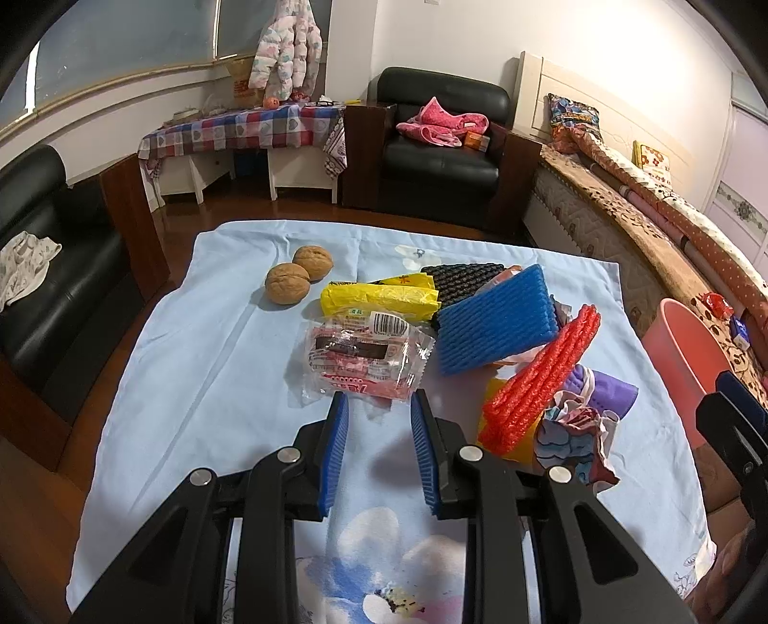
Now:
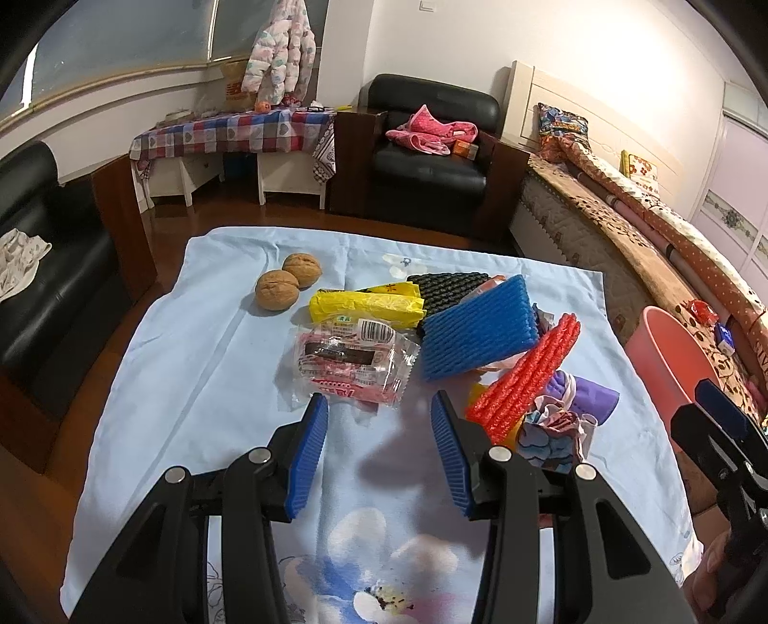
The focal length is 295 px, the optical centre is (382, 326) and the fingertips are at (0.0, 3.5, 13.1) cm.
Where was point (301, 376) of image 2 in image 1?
[312, 371]
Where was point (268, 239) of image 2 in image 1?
[278, 233]
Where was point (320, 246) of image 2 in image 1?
[331, 239]
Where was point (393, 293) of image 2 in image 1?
[406, 285]
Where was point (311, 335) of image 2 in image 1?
[322, 329]
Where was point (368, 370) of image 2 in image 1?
[381, 364]
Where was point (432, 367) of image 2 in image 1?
[448, 361]
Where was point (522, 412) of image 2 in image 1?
[541, 409]
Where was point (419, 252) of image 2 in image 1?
[433, 243]
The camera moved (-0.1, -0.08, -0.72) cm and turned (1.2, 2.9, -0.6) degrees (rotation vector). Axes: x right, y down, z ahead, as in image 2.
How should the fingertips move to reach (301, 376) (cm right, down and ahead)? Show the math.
Match in image 1: (312, 371)
Lens distortion: small
Corrected for the turn = (312, 371) rotated by (-1.2, -2.9, 0.6) degrees = (295, 377)
Disparity in x = 295 - 301 = -6 px, too small to triangulate
Estimated depth: about 19.1 cm
Right of the camera: about -5.4 cm
Down from the camera: about 3.4 cm
From the fingertips = (right, down, depth) - fingertips = (-5.4, 3.4, 19.1) - (0.0, 3.5, 13.1) = (-5.4, -0.1, 6.0) cm
Is that point where the fingertips would close? no
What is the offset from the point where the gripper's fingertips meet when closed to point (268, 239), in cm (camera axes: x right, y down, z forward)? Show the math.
Match in image 1: (278, 233)
Lens distortion: small
Corrected for the turn = (278, 233) rotated by (-1.2, -2.9, 0.6) degrees = (263, 237)
Disparity in x = 263 - 268 = -5 px, too small to triangulate
Estimated depth: about 30.0 cm
Right of the camera: about -12.6 cm
Down from the camera: about -9.6 cm
From the fingertips = (right, down, depth) - fingertips = (-12.6, -9.6, 30.0) - (0.0, 3.5, 13.1) = (-12.6, -13.1, 16.9) cm
Is that point where the fingertips would close? no
